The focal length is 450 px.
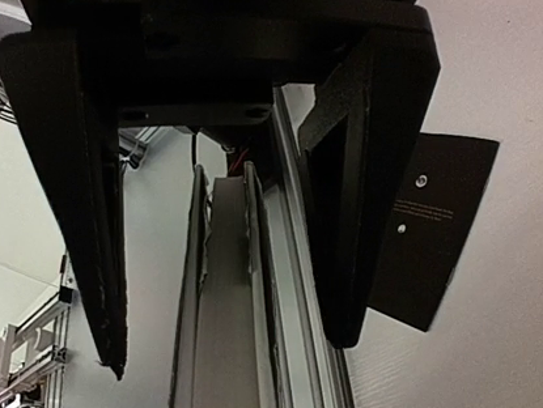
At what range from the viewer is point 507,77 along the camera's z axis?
1.111 feet

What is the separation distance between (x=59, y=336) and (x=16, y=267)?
3.420 feet

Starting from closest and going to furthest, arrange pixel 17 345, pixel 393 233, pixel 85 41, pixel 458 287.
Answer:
1. pixel 85 41
2. pixel 458 287
3. pixel 393 233
4. pixel 17 345

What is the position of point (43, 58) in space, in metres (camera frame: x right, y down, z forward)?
(-0.047, -0.032, 0.084)

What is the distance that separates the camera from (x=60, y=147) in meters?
0.088

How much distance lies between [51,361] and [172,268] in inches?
12.29

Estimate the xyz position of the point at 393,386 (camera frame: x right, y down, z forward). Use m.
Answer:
(0.089, 0.129, 0.298)

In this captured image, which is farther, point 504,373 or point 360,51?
point 504,373

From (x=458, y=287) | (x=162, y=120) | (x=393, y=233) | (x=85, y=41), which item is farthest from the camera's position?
(x=393, y=233)

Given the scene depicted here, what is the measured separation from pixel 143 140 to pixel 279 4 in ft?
2.372

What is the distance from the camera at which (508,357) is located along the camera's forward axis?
251 millimetres

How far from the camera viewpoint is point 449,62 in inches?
15.42

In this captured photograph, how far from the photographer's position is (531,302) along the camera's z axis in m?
0.255

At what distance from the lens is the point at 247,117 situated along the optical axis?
14.7 centimetres

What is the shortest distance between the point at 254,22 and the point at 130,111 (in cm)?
5.7

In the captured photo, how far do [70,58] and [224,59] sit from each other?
3.9 centimetres

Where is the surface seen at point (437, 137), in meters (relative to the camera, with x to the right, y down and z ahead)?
(0.141, -0.057, 0.365)

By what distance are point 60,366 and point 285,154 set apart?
526 millimetres

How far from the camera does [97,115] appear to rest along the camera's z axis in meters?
0.101

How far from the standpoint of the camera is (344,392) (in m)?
0.319

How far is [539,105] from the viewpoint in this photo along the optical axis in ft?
1.006

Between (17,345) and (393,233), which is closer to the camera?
(393,233)

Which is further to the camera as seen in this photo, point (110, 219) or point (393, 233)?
point (393, 233)
